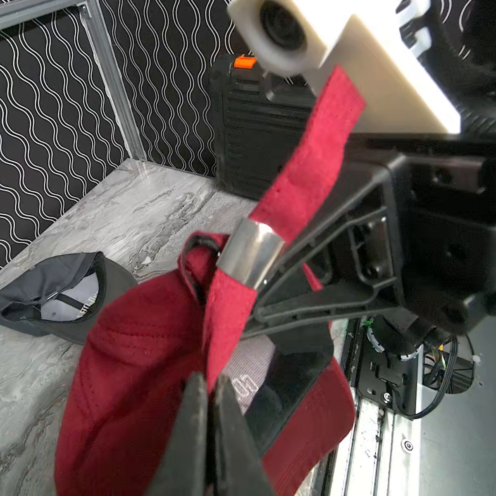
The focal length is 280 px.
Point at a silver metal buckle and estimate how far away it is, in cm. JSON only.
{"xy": [251, 253], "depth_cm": 9.5}
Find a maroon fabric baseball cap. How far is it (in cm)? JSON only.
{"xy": [139, 364], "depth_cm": 12.8}
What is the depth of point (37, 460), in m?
0.38
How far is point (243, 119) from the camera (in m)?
0.55
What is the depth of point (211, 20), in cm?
54.8
